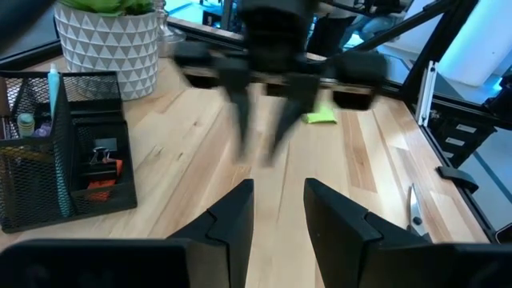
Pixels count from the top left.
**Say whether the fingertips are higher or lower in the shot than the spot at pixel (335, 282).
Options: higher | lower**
higher

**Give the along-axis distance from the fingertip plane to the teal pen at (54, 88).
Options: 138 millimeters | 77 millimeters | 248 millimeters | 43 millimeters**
138 millimeters

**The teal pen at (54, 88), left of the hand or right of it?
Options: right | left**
left

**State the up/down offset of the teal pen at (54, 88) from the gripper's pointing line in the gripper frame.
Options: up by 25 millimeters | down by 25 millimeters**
up by 25 millimeters

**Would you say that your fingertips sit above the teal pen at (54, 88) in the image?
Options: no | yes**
no

